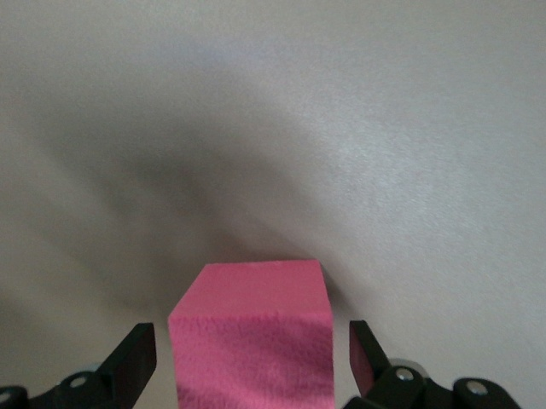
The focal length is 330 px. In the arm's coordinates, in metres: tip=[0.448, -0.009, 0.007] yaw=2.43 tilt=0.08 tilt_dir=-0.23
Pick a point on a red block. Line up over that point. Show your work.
Red block: pixel (253, 344)
Where the gripper would land: (253, 325)
Offset right in the image ≈ 0.007 m
Offset up in the image ≈ 0.019 m (as if seen from straight overhead; perspective puts the point's pixel below the landing spot)
Image right, in the arm's axes = (cos(yaw), sin(yaw)) = (cos(2.43), sin(2.43)) = (-0.757, 0.653)
Image up, in the arm's axes = (-sin(yaw), cos(yaw)) = (-0.653, -0.757)
Move = offset right × image right + offset up × image up = 0.007 × (-0.757, 0.653) + 0.019 × (-0.653, -0.757) = (-0.018, -0.010) m
Goal = tip + move = (0.448, -0.009) + (-0.018, -0.010) = (0.430, -0.019) m
Length of the move = √((-0.018)² + (-0.010)²) = 0.021 m
Already lined up (within 0.02 m)? 0.021 ≥ 0.02, so no
